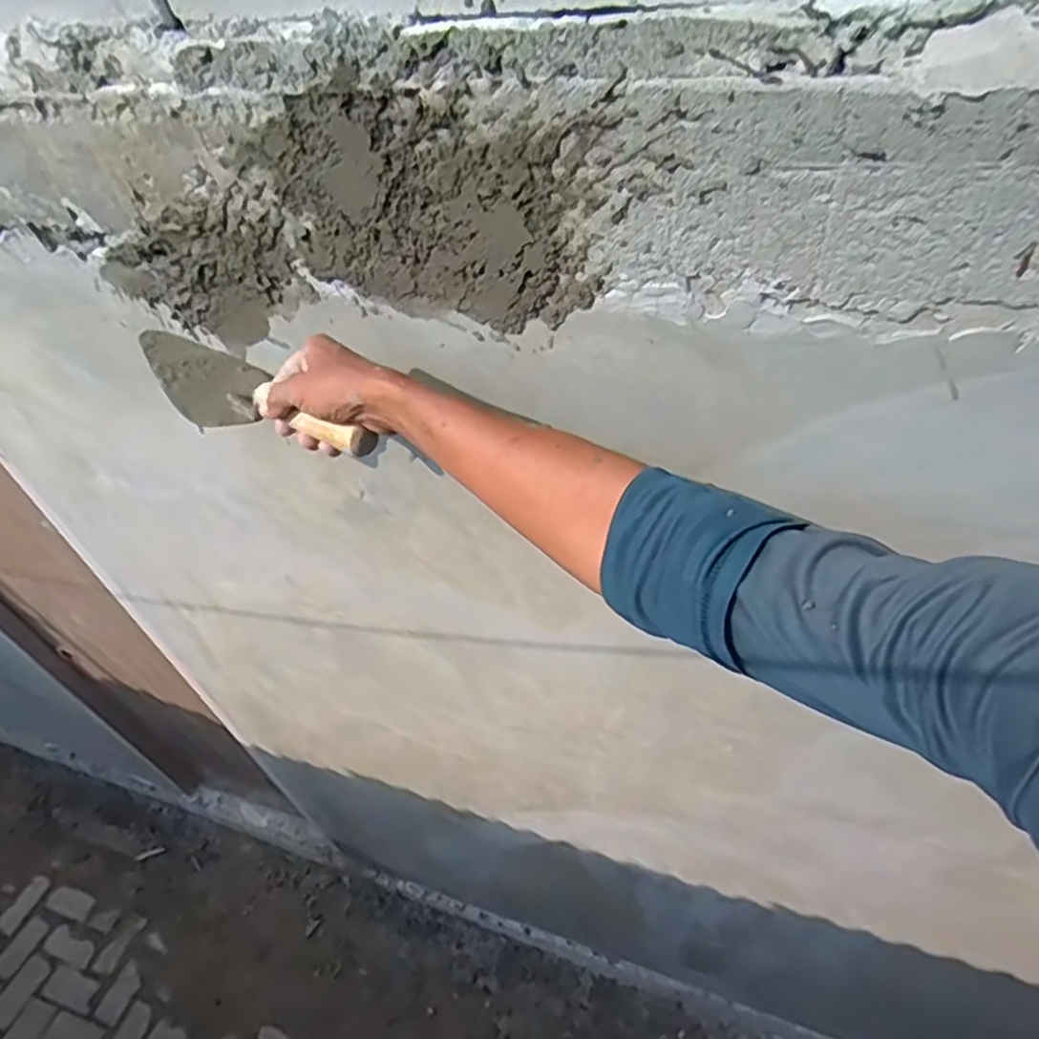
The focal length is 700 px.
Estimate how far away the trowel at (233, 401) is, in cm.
65.8
